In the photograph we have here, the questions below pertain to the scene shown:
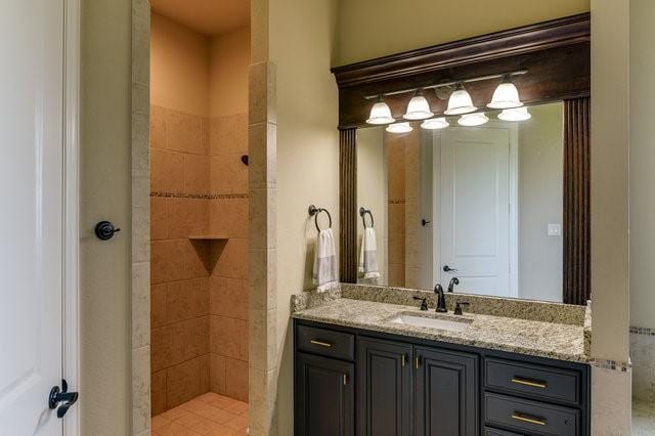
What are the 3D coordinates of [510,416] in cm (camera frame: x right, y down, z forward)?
(79, 86, 177)

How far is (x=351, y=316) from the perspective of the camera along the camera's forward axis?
228 cm

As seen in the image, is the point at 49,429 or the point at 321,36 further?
the point at 321,36

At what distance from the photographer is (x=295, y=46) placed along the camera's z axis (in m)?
2.41

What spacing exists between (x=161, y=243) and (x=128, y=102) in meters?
1.67

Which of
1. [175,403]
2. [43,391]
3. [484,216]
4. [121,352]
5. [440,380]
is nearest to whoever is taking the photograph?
[43,391]

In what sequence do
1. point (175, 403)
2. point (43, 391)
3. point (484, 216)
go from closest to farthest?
1. point (43, 391)
2. point (484, 216)
3. point (175, 403)

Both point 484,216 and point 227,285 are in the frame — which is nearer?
point 484,216

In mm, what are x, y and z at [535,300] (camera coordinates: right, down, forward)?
(1123, 444, 2197)

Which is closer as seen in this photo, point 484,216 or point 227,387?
point 484,216

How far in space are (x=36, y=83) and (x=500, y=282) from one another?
7.47 feet

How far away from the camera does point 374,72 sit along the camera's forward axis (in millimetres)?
2643

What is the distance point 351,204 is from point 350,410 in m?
1.28

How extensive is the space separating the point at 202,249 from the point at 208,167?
67cm

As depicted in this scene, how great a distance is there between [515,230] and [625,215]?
0.89m

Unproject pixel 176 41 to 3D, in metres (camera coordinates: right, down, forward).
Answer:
(-1.15, -1.35, 3.11)

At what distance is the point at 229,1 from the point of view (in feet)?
9.21

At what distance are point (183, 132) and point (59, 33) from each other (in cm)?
200

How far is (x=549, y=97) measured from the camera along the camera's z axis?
7.08 feet

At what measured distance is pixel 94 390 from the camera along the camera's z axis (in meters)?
1.38

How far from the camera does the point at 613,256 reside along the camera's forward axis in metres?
1.52

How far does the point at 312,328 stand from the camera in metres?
2.31

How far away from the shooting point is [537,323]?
211 cm
